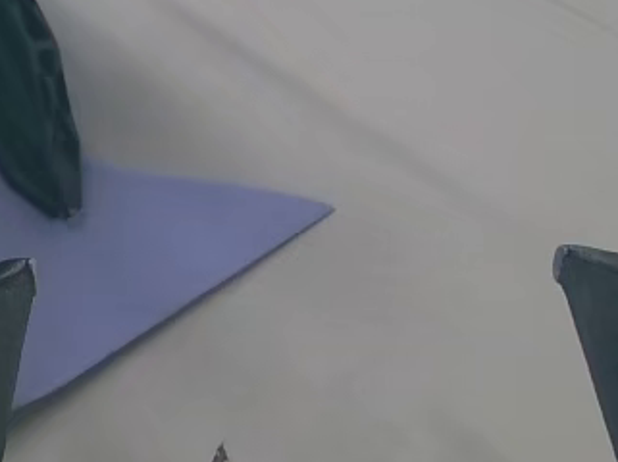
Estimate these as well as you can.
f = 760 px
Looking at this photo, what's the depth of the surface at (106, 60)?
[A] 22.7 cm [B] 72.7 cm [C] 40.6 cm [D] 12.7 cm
A
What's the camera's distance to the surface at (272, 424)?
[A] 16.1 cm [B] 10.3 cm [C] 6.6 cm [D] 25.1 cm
A
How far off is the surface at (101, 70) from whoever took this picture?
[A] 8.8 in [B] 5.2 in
A
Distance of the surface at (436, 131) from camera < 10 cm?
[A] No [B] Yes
A
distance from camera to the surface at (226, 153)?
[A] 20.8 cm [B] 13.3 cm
A
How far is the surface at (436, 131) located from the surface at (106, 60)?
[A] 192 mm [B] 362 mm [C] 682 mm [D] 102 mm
D
